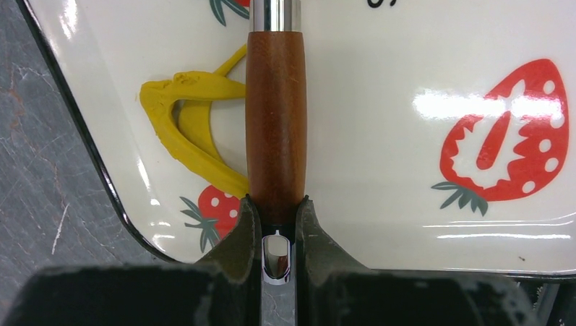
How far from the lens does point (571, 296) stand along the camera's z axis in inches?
6.06

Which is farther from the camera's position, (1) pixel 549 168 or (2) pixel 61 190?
(2) pixel 61 190

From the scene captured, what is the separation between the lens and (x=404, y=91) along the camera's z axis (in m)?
0.133

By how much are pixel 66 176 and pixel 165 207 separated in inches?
3.10

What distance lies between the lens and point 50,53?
0.565 feet

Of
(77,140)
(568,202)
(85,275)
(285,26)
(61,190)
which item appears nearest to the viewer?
(85,275)

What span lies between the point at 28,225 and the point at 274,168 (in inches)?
9.74

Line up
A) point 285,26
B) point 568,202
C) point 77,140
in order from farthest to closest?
1. point 77,140
2. point 568,202
3. point 285,26

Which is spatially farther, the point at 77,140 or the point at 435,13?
the point at 77,140

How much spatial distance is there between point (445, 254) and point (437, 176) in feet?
0.152

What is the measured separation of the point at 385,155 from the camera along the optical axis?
0.146m

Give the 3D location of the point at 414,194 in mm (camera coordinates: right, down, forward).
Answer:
(61, 15, 151)

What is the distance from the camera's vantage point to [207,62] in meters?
0.149

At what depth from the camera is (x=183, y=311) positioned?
0.101 ft

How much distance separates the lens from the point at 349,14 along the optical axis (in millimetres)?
126

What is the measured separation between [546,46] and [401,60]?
5.0 centimetres

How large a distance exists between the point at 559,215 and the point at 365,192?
0.085 metres

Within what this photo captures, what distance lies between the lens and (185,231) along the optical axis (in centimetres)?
20.5

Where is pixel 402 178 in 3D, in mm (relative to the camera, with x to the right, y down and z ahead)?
(54, 7, 149)

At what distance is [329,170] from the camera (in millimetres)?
156

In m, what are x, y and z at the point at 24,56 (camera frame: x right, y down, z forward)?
(-0.154, -0.062, 0.181)

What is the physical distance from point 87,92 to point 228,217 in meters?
0.108
